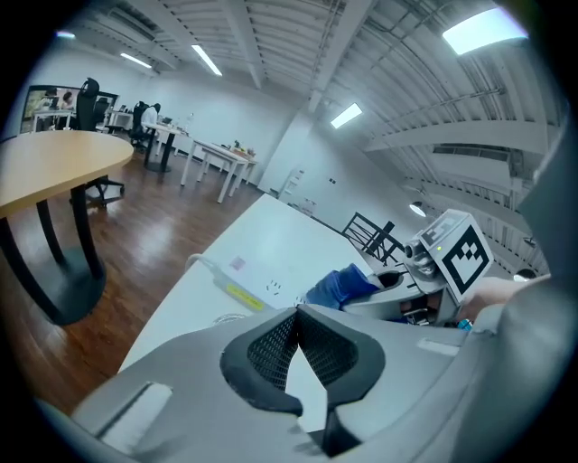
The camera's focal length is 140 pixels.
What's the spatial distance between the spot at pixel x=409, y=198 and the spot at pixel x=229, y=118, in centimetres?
about 606.2 cm
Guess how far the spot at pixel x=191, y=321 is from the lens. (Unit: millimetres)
about 109 mm
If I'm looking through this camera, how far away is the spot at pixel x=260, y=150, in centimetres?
about 327.9 cm
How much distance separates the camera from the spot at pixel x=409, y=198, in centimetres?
about 375.2 cm
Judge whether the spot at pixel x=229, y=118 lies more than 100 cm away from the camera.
yes
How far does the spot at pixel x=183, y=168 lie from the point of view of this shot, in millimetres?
about 2407 mm
